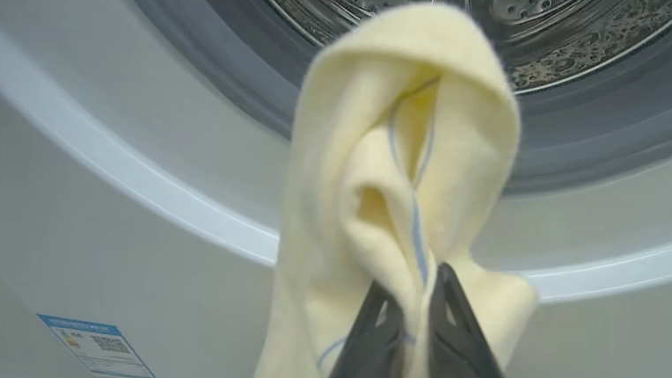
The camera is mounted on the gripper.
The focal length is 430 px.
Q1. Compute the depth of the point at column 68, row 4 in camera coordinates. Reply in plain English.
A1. About 7.1 inches.

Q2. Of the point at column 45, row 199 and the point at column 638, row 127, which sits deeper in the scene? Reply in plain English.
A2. The point at column 45, row 199, it's more distant.

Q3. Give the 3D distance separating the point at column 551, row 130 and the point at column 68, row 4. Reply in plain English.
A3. Estimated: 8.5 inches.

